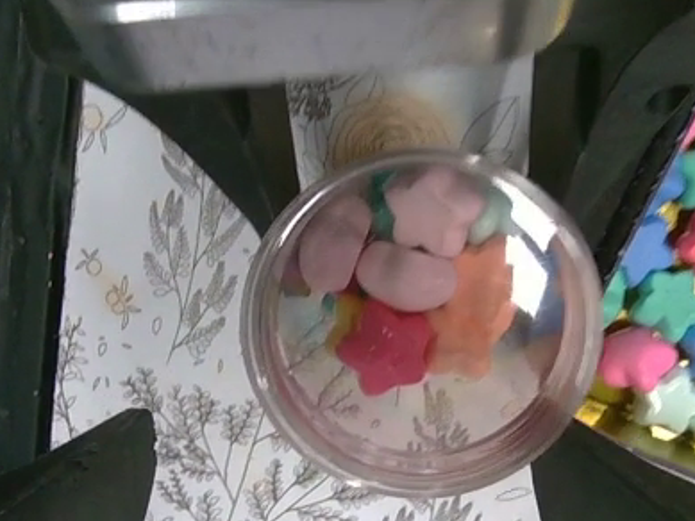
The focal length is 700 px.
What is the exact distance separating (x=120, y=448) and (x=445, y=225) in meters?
0.087

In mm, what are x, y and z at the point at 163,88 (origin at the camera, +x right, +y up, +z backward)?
(-16, 15, -62)

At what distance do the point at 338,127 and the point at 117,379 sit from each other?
0.123m

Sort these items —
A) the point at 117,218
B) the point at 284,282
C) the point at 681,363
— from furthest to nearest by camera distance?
the point at 117,218, the point at 681,363, the point at 284,282

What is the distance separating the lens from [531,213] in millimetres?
130

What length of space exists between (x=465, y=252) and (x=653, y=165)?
0.057m

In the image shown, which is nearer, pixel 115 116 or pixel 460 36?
pixel 460 36

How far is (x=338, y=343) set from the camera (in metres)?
0.180

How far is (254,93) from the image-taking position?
0.147 metres

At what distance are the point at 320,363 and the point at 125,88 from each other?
117mm

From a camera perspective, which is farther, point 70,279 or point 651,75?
point 70,279

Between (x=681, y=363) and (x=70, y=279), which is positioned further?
(x=70, y=279)

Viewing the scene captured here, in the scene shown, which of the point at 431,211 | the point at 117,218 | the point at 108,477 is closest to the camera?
the point at 108,477

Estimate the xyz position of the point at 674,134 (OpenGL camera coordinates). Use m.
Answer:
(0.081, 0.031, -0.178)

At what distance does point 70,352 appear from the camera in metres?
0.260

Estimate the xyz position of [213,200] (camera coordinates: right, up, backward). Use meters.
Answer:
(-0.047, 0.020, -0.247)

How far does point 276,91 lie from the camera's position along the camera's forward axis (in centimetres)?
17.5

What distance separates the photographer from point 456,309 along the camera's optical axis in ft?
0.579

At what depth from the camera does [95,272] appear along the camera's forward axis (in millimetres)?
255

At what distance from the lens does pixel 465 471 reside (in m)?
0.134

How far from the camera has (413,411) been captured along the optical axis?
0.563 feet

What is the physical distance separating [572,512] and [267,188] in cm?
9.5

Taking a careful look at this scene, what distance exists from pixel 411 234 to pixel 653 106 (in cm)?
5.8
